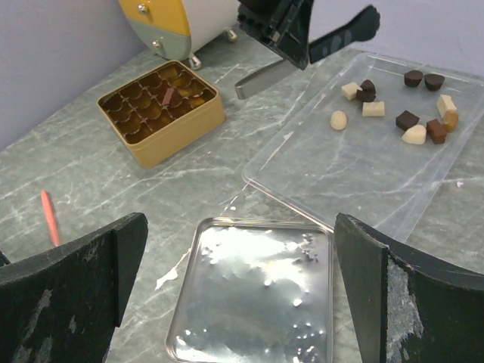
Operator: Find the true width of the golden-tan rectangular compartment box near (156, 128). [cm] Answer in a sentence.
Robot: The physical width of the golden-tan rectangular compartment box near (156, 128) comes out to 18.3 cm.
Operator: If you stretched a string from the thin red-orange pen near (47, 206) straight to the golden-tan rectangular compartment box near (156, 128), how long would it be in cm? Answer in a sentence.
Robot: The thin red-orange pen near (47, 206) and the golden-tan rectangular compartment box near (156, 128) sit about 22.1 cm from each other.
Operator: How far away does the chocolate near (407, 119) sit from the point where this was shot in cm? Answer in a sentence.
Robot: In camera coordinates, the chocolate near (407, 119) has a depth of 51.3 cm.
